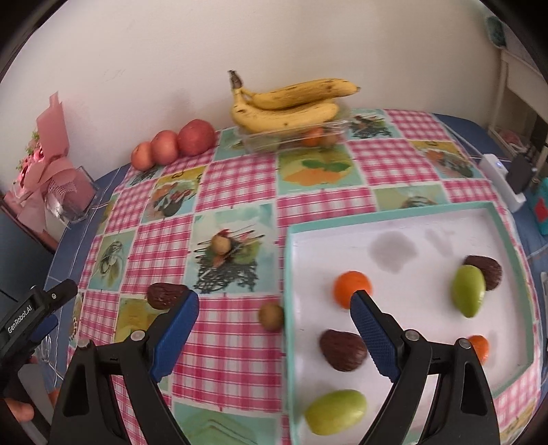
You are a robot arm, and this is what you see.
Question: Which is farther away in this picture, the white tray at column 377, row 216 or the spot at pixel column 410, row 326?
Answer: the white tray at column 377, row 216

Question: Does this frame include the small brown fruit?
Answer: yep

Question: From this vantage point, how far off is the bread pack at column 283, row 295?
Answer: not in frame

